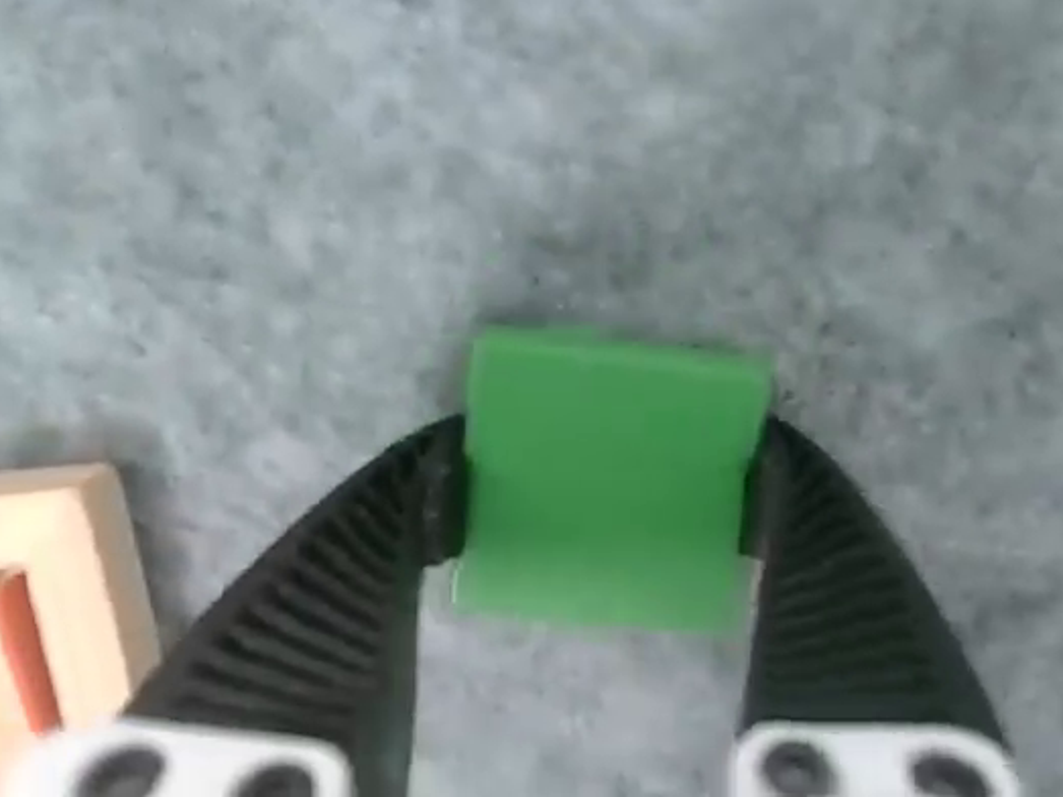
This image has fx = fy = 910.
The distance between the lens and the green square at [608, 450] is 4.1 in.
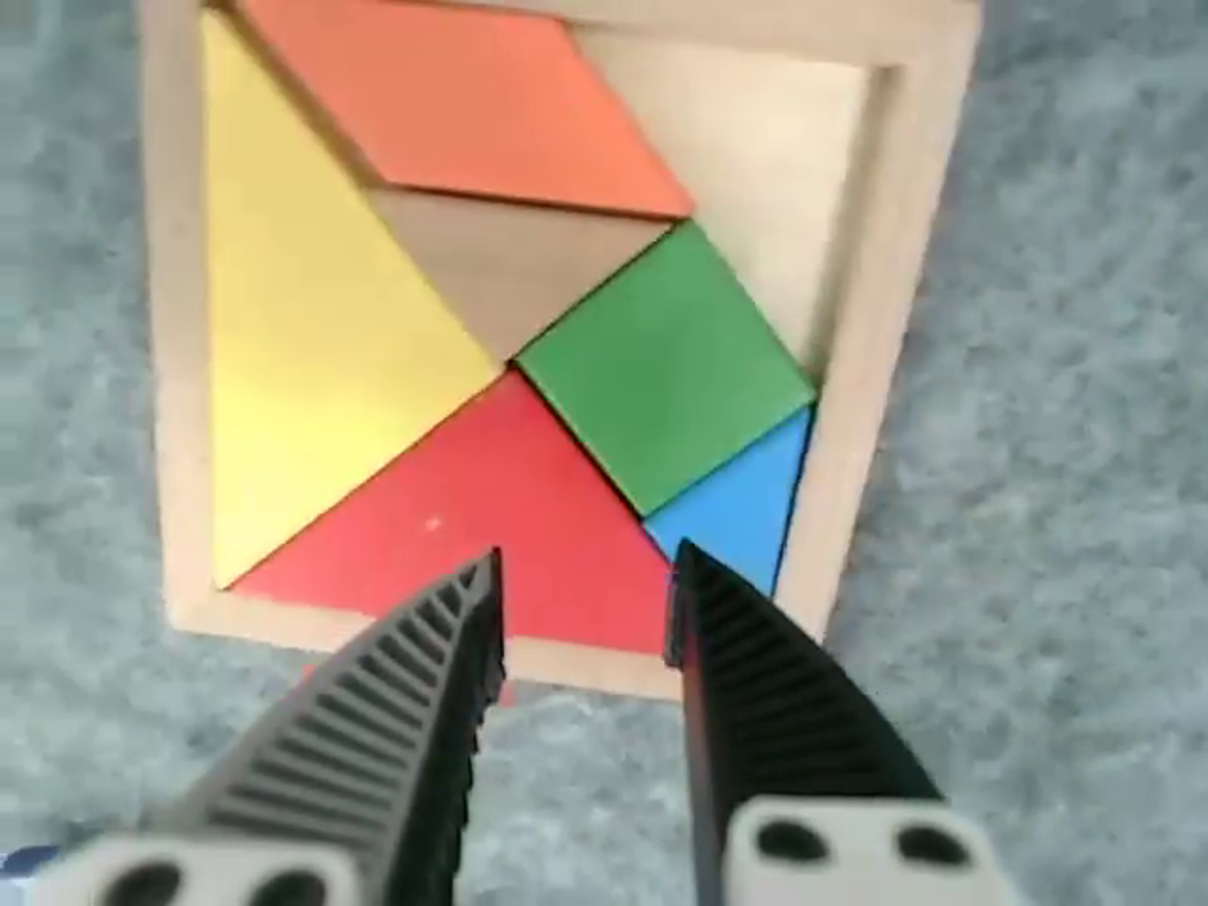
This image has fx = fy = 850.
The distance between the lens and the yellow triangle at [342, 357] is 5.6 in.
